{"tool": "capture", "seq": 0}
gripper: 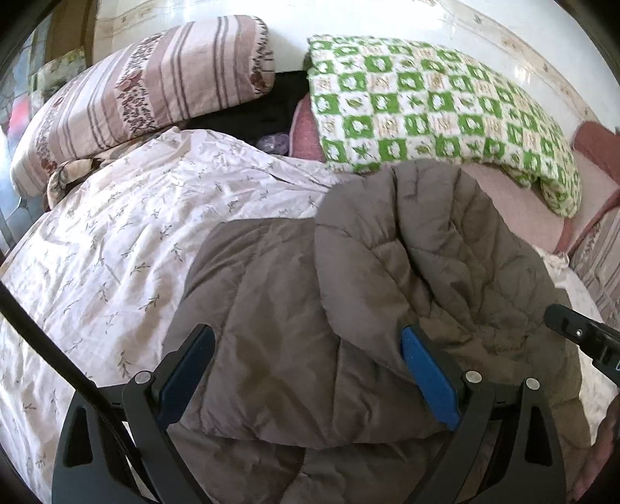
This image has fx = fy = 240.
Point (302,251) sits 179 millimetres from the camera.
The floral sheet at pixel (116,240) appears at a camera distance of 244 millimetres.
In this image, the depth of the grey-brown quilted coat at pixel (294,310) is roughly 143 millimetres.
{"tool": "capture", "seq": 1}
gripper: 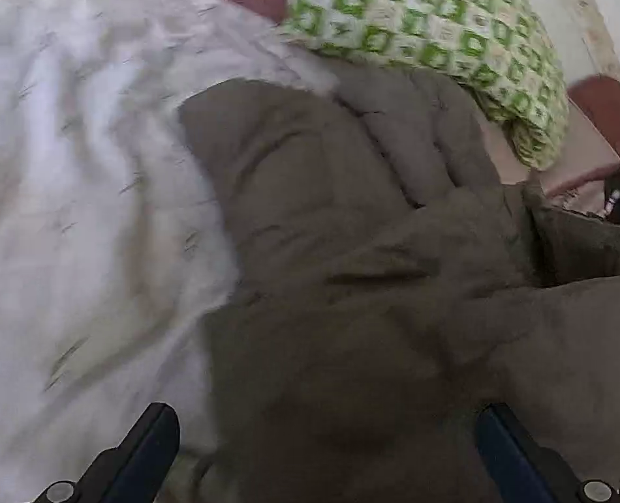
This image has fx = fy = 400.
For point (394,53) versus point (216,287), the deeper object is point (394,53).
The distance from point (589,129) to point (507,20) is 652 millimetres.
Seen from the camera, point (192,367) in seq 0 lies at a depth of 81 millimetres.
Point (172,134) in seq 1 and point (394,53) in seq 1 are 339 millimetres apart.
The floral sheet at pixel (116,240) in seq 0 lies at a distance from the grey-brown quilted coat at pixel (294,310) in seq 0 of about 276 millimetres.
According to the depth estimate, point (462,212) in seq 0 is 181 millimetres from the camera.
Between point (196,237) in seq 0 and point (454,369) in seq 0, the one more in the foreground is point (454,369) in seq 0.
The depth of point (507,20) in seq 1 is 468 millimetres.
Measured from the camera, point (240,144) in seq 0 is 383 millimetres away.
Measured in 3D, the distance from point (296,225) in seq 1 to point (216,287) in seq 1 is 45 millimetres.
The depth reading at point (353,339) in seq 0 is 114 millimetres.
